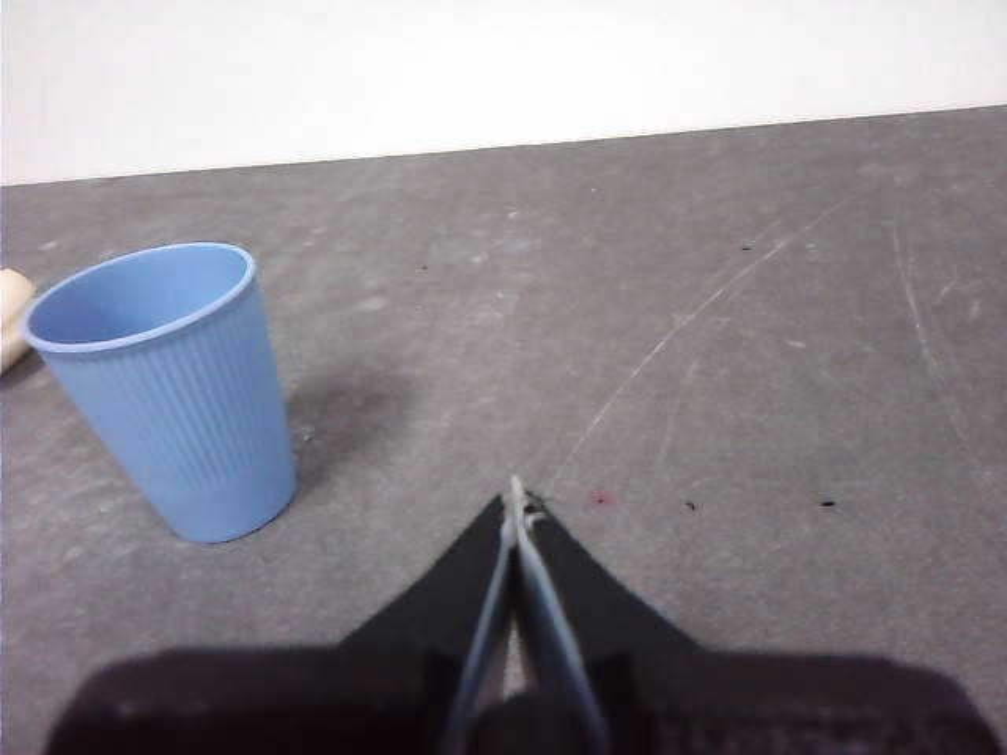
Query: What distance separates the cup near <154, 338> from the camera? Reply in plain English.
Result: The cup near <154, 338> lies at roughly 24.4 centimetres from the camera.
